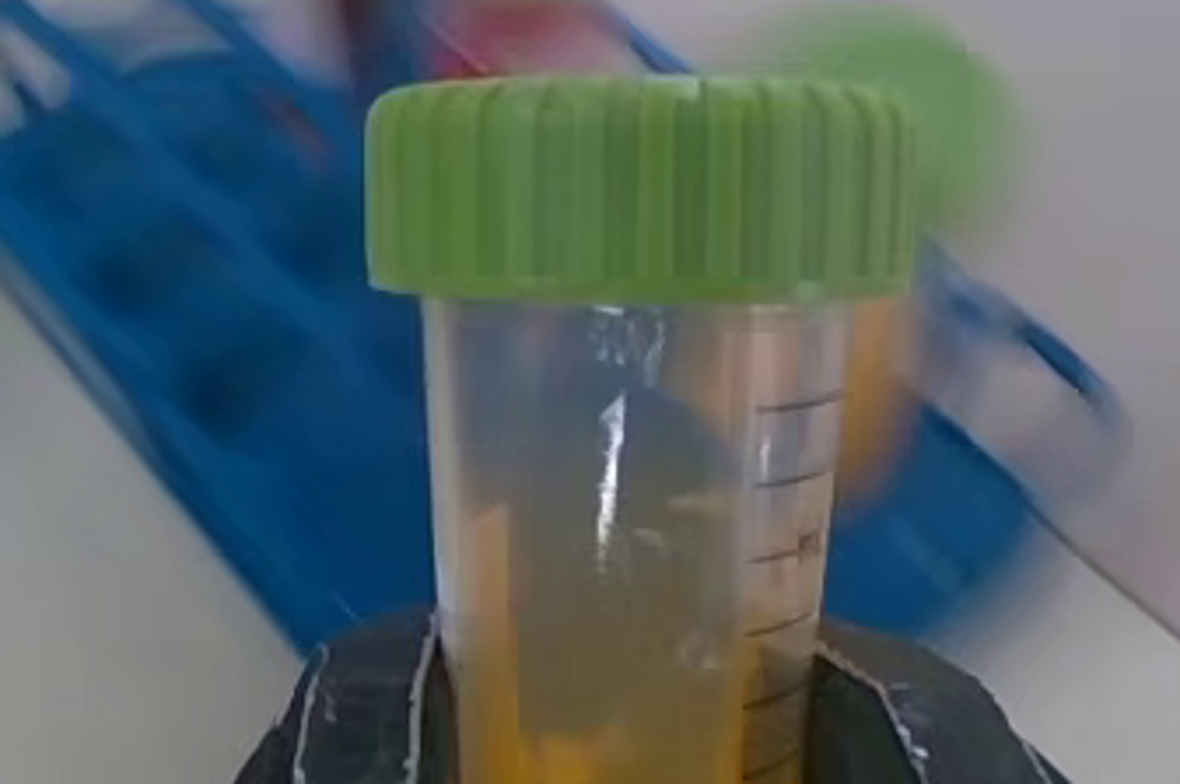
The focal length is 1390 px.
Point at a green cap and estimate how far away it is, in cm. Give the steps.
Position in the image: (607, 187)
Endpoints: (369, 190), (915, 190)
Apparent size = 915 - 369 = 546 px
Physical size ≈ 3.2 cm
Depth = focal length × physical size / apparent size = 1390 × 3.2 / 546 = 8.1 cm
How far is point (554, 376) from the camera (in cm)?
8.3
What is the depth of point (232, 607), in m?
0.263
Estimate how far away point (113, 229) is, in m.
0.261
